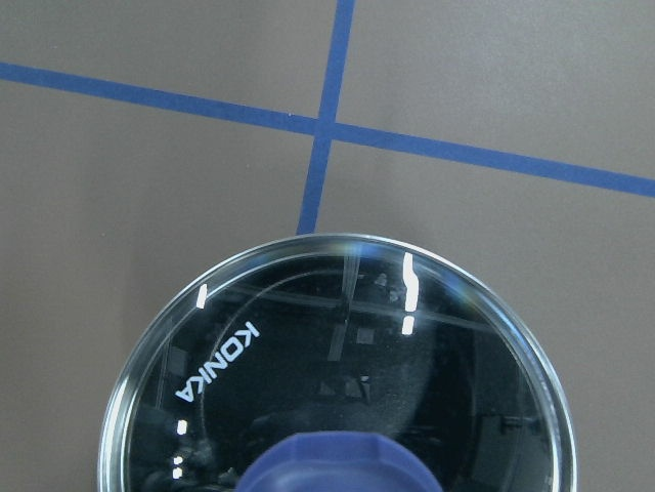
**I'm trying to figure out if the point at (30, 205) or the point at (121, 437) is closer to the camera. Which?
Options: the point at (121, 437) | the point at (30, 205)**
the point at (121, 437)

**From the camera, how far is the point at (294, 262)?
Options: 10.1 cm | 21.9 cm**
21.9 cm

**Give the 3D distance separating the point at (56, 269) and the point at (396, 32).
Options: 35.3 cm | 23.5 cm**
23.5 cm

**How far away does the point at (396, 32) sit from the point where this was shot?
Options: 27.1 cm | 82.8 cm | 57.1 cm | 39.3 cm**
27.1 cm

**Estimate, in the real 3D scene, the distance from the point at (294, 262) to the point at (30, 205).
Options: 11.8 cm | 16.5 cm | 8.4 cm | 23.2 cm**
16.5 cm

